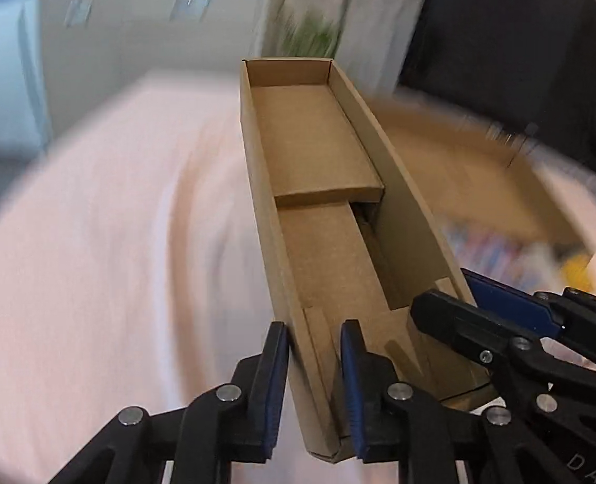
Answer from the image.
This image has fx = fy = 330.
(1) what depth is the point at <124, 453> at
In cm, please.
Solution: Close to 5.2 centimetres.
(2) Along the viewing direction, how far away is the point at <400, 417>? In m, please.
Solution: Roughly 0.068 metres.
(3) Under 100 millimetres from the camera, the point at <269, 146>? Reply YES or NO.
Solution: NO
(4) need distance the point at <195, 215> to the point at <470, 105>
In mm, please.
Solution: About 940 millimetres, straight-line.
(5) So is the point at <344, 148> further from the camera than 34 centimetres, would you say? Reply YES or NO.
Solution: NO
